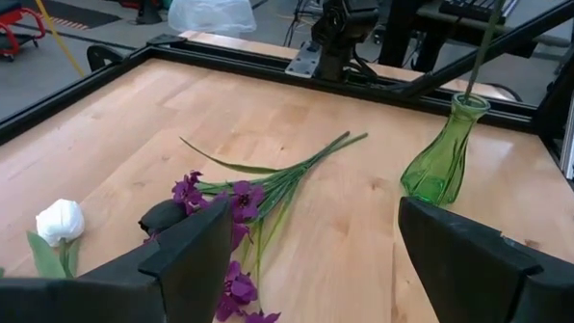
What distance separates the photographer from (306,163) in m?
0.398

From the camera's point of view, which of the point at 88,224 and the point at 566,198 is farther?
the point at 566,198

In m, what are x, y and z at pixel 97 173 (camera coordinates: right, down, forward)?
(-0.225, 0.014, 0.367)

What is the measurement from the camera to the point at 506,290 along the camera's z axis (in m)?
0.061

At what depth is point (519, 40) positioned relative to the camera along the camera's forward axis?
43.9 cm

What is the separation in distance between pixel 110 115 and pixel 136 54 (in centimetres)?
18.8

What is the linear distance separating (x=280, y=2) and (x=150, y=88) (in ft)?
13.462

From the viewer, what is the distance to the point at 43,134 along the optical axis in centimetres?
41.4

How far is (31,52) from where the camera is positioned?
2551 millimetres

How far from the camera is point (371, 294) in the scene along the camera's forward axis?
0.277 meters

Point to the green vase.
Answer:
[445, 160]

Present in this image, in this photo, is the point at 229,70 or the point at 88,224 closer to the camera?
the point at 88,224

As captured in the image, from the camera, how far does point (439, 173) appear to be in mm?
335

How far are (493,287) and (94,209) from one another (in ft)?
1.178

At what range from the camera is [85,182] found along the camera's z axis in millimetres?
353

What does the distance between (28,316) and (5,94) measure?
9.095 feet

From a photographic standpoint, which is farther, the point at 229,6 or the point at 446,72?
the point at 229,6

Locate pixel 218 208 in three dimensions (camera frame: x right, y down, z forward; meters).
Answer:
(-0.021, 0.014, 0.095)
